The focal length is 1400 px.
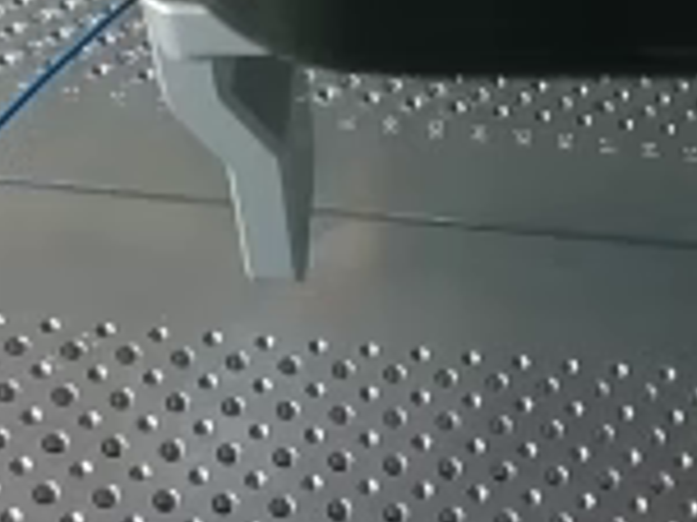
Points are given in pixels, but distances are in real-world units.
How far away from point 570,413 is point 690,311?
78mm

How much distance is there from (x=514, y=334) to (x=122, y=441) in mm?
157

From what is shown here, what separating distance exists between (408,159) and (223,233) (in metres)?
0.092

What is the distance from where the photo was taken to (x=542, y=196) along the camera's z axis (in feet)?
1.984

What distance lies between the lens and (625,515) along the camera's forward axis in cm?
50.9

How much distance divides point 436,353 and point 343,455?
0.059m

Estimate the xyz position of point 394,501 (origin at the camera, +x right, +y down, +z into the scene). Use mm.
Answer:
(17, 85, 502)

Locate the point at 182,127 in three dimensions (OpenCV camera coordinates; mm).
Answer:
(-71, -57, 604)

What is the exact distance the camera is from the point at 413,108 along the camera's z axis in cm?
63.0

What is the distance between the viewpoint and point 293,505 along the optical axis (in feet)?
1.629

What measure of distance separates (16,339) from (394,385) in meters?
0.141

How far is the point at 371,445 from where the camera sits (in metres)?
0.515

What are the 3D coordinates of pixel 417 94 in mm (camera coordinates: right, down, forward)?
(32, -76, 636)

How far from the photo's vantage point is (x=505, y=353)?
21.58 inches

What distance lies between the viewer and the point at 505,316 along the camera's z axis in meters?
0.560

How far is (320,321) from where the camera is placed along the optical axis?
0.549 m

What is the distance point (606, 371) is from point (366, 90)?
175 millimetres

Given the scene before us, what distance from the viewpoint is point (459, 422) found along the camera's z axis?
1.725ft
